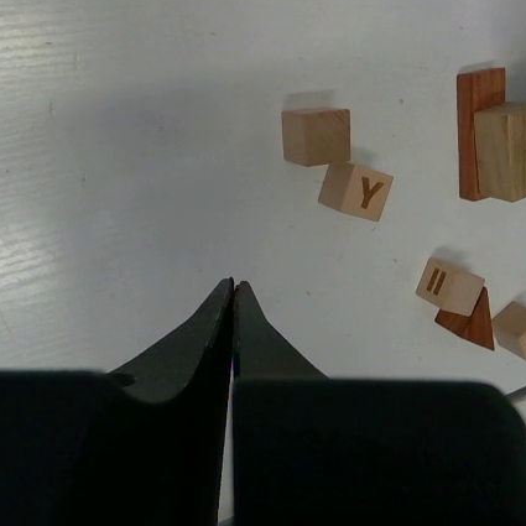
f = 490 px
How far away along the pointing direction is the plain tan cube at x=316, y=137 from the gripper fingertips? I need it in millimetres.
Approximately 134 millimetres.
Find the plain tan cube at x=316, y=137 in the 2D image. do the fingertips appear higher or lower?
In the 2D image, the fingertips appear lower than the plain tan cube at x=316, y=137.
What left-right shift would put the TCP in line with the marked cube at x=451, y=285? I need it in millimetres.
146 millimetres right.
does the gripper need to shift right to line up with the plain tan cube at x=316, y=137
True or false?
True
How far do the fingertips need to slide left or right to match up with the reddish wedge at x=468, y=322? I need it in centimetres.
My estimate is 16.5 centimetres right.
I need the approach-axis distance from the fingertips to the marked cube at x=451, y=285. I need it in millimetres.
The marked cube at x=451, y=285: 110 millimetres.
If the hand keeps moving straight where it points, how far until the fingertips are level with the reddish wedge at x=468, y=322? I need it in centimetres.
Something like 9.7 centimetres.
